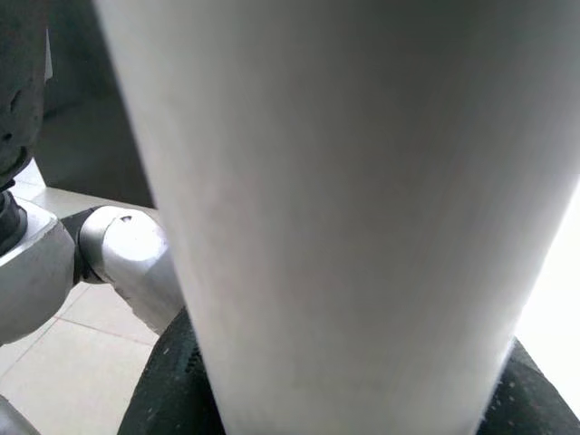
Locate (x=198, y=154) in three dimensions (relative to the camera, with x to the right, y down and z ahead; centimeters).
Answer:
(-1.2, -0.8, 4.7)

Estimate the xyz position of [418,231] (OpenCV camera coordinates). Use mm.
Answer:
(15, 2, 44)

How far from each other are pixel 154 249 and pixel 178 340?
228mm

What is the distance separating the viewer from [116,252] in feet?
0.902

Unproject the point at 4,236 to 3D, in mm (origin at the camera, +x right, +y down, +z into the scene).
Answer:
(-180, 14, 230)

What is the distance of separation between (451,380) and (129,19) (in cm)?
6.7

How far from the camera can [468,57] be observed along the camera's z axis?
0.123 ft

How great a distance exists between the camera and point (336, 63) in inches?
1.53

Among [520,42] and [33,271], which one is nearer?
[520,42]

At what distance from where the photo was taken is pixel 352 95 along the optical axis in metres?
0.040

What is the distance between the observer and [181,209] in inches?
2.07

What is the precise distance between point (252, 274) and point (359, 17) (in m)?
0.034

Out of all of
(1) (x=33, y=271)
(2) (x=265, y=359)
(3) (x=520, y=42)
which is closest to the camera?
(3) (x=520, y=42)

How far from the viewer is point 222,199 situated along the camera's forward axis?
4.8 cm

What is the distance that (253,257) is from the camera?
0.050m

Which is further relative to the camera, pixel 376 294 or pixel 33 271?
pixel 33 271

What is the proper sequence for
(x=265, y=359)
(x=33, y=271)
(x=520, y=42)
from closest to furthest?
(x=520, y=42), (x=265, y=359), (x=33, y=271)

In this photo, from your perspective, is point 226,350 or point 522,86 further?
point 226,350

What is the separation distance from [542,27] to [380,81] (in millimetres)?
16

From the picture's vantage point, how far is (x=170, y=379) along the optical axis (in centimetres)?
6.3

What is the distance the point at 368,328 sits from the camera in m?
0.051

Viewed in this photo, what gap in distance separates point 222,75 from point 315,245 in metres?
0.023
